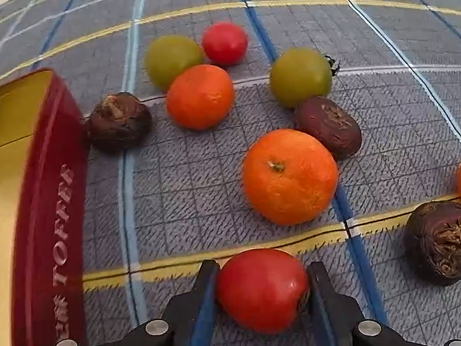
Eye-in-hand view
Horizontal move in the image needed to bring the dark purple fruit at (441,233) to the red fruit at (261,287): left.
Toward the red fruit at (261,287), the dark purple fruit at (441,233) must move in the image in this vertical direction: down.
